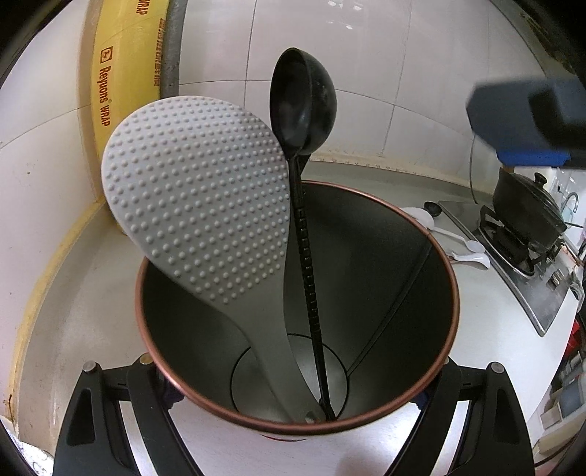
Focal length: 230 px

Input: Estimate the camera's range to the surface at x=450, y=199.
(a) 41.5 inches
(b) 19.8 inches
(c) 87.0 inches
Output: (b)
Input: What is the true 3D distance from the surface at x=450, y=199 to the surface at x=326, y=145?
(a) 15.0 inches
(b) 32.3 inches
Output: (a)
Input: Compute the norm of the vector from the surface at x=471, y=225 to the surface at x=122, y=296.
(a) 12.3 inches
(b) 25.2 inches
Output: (b)
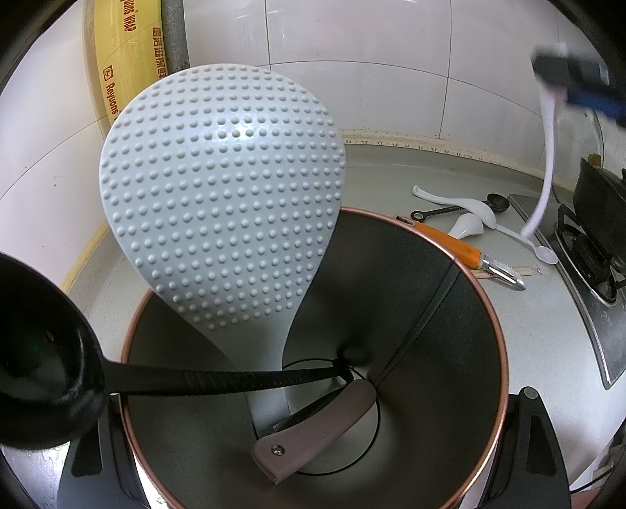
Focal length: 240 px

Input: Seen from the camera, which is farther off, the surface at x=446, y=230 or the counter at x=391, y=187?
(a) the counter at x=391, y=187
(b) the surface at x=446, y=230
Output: (a)
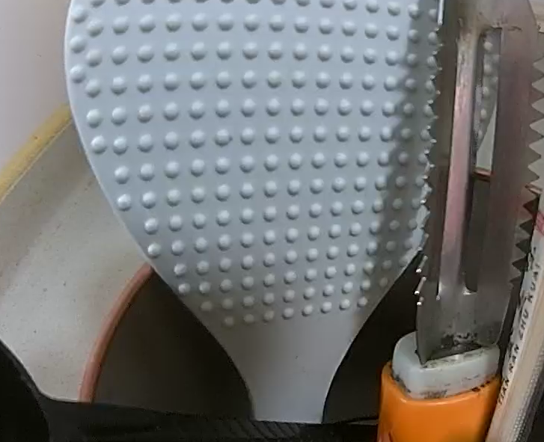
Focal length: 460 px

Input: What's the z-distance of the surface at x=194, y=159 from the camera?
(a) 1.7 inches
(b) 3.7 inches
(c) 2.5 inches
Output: (b)
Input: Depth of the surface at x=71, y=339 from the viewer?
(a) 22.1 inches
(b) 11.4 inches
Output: (b)
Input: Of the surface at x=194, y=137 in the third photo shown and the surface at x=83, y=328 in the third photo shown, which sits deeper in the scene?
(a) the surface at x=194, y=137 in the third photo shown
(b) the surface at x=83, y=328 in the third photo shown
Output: (b)
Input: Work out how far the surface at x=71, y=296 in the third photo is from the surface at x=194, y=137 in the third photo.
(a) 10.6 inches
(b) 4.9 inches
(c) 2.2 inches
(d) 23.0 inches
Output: (a)
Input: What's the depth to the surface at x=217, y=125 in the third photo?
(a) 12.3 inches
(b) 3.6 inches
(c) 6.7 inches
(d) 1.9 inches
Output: (b)
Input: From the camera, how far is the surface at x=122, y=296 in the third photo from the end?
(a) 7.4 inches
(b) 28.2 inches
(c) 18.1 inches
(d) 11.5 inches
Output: (a)
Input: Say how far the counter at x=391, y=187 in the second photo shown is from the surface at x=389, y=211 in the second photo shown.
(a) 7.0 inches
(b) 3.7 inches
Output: (b)
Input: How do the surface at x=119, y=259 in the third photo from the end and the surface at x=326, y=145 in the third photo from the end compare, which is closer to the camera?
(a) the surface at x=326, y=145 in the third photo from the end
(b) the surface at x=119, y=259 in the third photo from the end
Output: (b)
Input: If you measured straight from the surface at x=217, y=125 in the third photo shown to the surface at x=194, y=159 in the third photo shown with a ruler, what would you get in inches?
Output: 0.3 inches
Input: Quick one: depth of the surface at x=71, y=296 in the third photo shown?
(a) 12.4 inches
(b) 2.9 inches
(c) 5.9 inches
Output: (a)
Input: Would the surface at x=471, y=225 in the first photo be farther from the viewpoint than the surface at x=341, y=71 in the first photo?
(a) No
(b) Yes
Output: (b)
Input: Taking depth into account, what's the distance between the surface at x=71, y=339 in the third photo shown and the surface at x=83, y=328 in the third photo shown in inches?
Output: 0.5 inches
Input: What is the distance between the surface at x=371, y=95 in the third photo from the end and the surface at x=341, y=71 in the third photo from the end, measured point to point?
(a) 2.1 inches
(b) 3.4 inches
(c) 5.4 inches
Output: (b)
